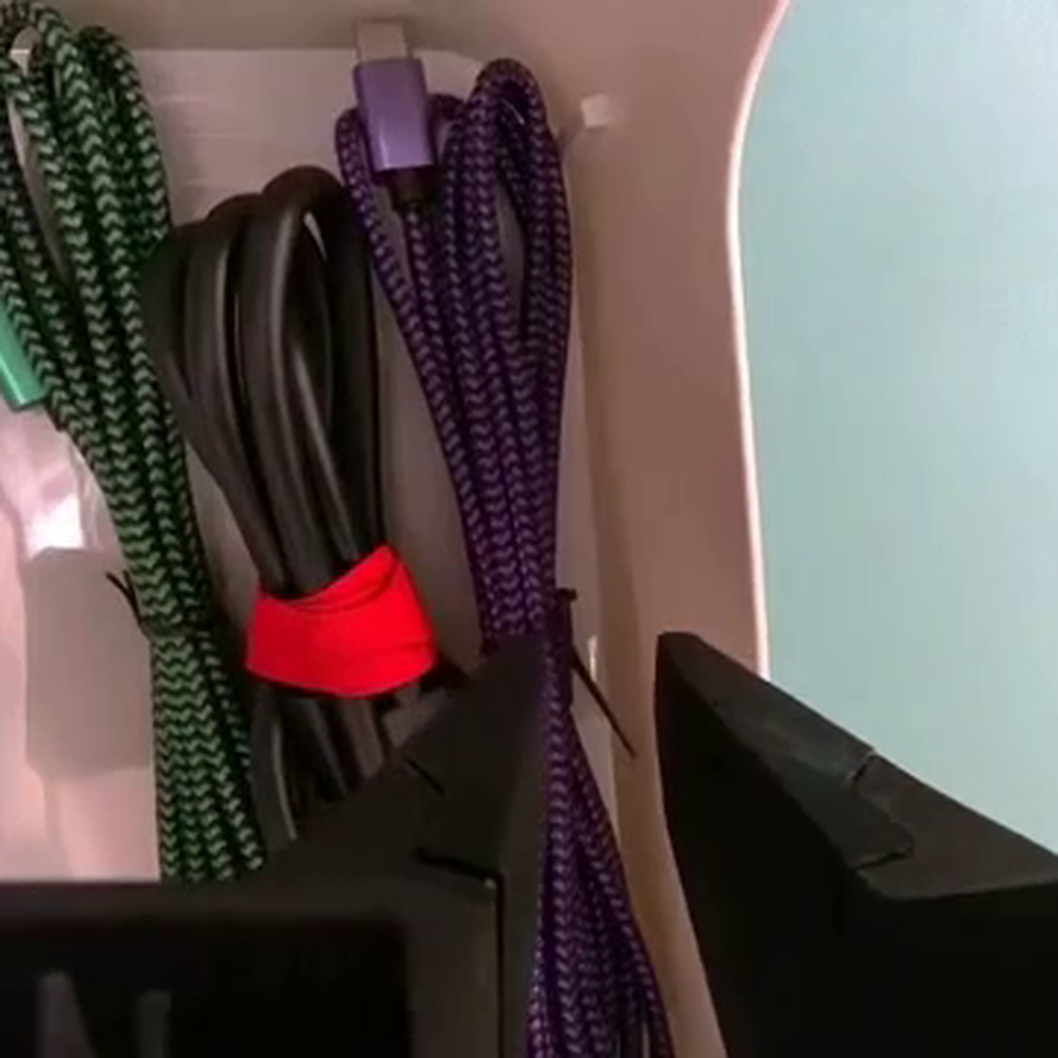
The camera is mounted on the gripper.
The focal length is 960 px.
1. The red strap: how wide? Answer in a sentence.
Width-wise, the red strap comes in at 17 mm.
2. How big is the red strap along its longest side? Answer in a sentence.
A ruler laid along the red strap would read about 26 mm.
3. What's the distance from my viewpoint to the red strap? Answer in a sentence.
Looking through the camera, the red strap is about 137 mm away.
